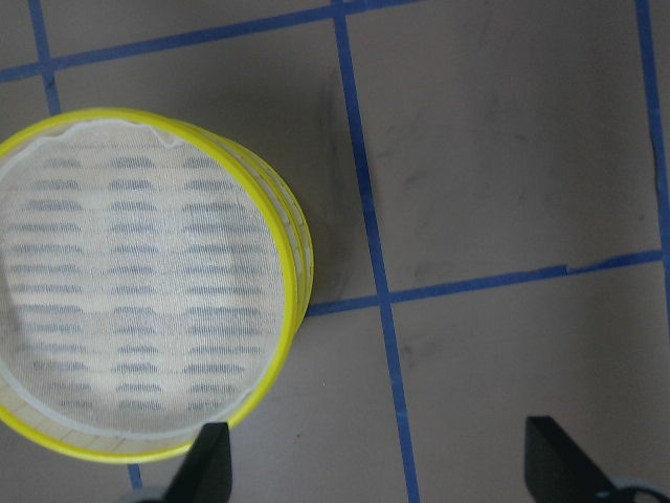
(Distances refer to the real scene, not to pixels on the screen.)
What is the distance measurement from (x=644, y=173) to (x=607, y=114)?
57 mm

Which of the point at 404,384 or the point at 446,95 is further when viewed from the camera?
the point at 404,384

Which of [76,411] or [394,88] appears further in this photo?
[394,88]

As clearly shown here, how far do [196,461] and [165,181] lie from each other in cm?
22.5

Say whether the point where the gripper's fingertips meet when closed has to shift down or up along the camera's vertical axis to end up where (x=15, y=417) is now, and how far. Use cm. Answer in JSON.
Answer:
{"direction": "down", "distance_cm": 4.8}

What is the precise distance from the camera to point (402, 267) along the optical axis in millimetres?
405

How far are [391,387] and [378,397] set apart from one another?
0.047ft

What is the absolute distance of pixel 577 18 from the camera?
1.239 feet

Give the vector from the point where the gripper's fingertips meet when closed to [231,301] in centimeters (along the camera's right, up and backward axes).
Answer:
(-8.3, 2.5, -16.0)

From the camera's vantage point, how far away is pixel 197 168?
305mm

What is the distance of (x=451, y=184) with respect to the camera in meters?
0.396

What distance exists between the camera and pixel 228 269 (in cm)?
31.7

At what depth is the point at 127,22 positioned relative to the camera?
1.268ft

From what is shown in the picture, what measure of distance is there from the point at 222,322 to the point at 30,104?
0.835 feet

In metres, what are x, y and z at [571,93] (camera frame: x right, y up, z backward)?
(0.183, 0.123, -0.385)

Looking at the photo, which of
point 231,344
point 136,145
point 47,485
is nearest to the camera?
point 136,145

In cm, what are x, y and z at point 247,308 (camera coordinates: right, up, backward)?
(-6.2, -4.0, -31.9)

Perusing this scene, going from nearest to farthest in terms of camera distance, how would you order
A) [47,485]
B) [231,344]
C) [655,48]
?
[231,344], [655,48], [47,485]

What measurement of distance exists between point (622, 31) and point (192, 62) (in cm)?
34.2

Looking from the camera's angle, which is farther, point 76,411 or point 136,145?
point 76,411

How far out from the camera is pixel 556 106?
0.386 meters

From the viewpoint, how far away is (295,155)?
1.300 ft

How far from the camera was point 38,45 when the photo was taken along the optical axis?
39.1 cm

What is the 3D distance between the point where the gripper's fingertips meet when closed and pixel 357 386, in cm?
26.5

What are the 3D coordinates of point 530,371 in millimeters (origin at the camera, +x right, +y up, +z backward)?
(161, -105, -412)

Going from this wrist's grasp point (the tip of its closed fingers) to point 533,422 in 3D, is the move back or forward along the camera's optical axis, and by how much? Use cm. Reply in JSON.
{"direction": "back", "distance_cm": 1.8}

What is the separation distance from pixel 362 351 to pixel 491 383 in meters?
0.114
